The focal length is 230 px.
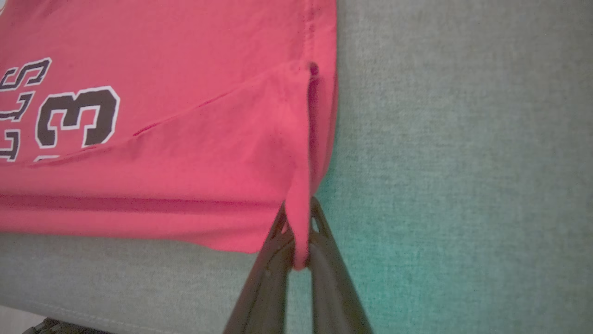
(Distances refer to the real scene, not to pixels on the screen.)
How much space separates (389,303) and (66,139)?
0.753 ft

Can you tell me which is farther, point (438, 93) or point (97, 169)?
point (97, 169)

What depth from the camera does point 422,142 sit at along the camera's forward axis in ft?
0.374

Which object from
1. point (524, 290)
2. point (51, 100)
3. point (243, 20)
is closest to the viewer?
point (524, 290)

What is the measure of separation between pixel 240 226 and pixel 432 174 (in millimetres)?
101

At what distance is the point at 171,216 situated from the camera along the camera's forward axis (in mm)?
128

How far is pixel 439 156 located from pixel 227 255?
12.5 centimetres

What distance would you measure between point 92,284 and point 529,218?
25.8 centimetres

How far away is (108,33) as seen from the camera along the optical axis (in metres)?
0.156

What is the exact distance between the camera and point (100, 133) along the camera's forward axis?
14.7 cm

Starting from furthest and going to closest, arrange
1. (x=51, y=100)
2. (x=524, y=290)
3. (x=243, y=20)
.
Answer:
(x=51, y=100) > (x=243, y=20) > (x=524, y=290)

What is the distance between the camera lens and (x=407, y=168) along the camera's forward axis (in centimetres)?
11.4

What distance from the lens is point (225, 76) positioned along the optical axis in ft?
0.441

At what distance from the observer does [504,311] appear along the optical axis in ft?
0.336

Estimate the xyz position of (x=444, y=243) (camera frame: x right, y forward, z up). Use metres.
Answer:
(0.072, 0.109, -0.028)

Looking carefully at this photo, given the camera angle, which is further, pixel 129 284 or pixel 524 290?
pixel 129 284

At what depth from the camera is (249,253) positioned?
0.401 feet

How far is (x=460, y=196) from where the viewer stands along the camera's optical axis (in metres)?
0.109

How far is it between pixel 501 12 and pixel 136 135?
0.729 ft

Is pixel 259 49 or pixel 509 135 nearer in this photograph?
pixel 509 135

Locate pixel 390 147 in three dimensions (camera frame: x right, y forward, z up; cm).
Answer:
(4.8, 11.7, 1.9)

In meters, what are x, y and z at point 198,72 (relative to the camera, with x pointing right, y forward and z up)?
(-0.060, 0.138, 0.069)

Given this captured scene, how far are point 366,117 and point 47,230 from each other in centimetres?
22.3
